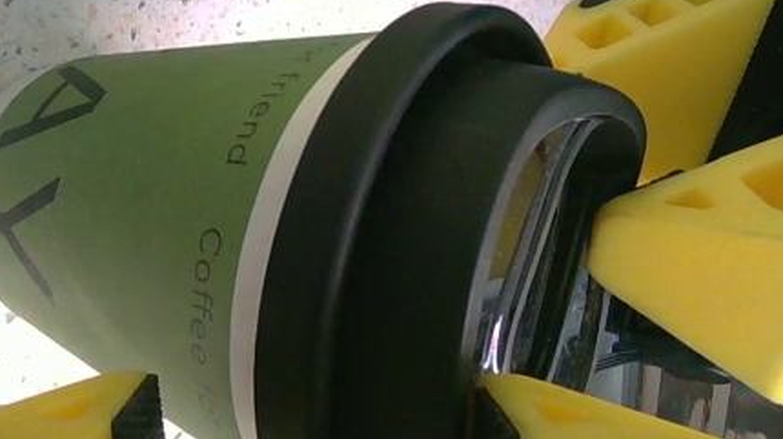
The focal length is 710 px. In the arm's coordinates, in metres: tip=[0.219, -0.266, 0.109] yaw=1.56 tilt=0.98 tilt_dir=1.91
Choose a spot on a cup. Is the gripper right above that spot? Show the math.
Cup: pixel (155, 241)
Going straight down, the gripper lands at: (310, 408)
Error right in the picture ≈ -0.002 m
Error up in the picture ≈ 0.019 m
Picture right, in the arm's axes = (cos(yaw), sin(yaw)) = (cos(1.56), sin(1.56)) = (0.011, 1.000)
Picture up, in the arm's axes = (-sin(yaw), cos(yaw)) = (-1.000, 0.011)
Move = error right × picture right + error up × picture up = -0.002 × (0.011, 1.000) + 0.019 × (-1.000, 0.011) = (-0.019, -0.002) m
New position = tip + move = (0.219, -0.266) + (-0.019, -0.002) = (0.200, -0.268) m
Distance to move = √((-0.019)² + (-0.002)²) = 0.019 m
Lined up (within 0.02 m)? 0.019 < 0.02, so yes
